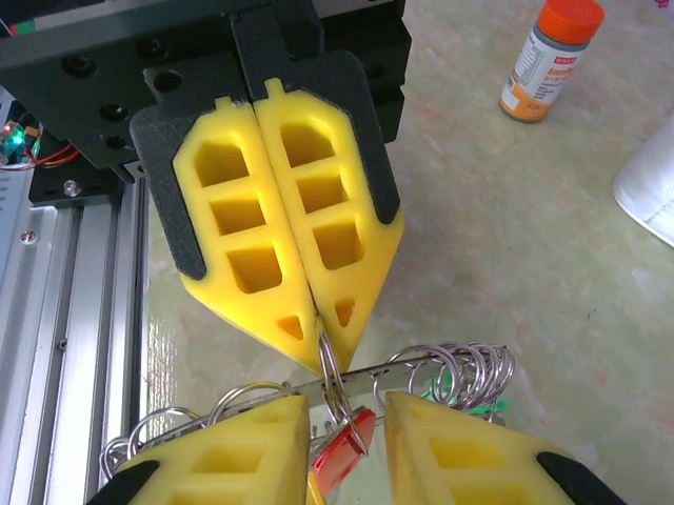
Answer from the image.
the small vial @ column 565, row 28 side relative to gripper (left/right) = right
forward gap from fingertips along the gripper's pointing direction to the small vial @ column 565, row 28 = 0.332 m
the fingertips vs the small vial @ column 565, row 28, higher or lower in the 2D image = lower
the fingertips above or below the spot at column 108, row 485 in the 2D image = above
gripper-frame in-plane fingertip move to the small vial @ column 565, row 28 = 0.193 m right, then 0.102 m up
